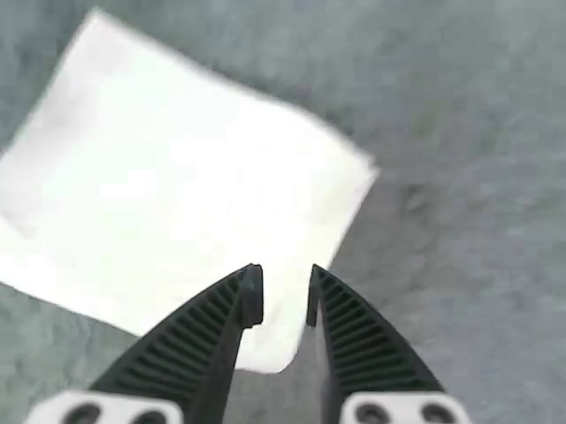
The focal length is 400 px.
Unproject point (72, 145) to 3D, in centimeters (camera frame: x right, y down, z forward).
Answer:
(-11.2, -3.4, 21.8)

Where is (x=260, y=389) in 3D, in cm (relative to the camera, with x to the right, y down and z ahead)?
(-1.1, 10.9, 24.1)

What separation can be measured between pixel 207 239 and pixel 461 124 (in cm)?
16.1

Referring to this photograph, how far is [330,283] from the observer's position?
124mm

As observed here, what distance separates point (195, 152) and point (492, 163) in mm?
173

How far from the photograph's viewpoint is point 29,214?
0.721 ft

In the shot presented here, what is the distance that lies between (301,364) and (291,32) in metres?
0.191

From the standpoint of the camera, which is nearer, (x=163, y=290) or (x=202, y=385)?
(x=202, y=385)

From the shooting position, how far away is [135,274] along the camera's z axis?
22.7 cm

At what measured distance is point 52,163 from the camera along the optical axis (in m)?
0.218

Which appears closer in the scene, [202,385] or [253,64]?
[202,385]

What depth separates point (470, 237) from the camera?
0.795 ft

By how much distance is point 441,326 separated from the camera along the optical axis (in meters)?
0.247

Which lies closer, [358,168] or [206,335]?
[206,335]

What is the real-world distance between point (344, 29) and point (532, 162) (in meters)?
0.137

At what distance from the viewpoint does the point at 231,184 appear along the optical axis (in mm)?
225

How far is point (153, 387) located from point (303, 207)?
0.158 m

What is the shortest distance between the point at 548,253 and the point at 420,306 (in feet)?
0.283

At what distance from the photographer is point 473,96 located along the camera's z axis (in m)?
0.234

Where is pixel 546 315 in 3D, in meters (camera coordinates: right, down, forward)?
(0.167, 0.067, 0.252)

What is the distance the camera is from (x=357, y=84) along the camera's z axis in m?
0.227
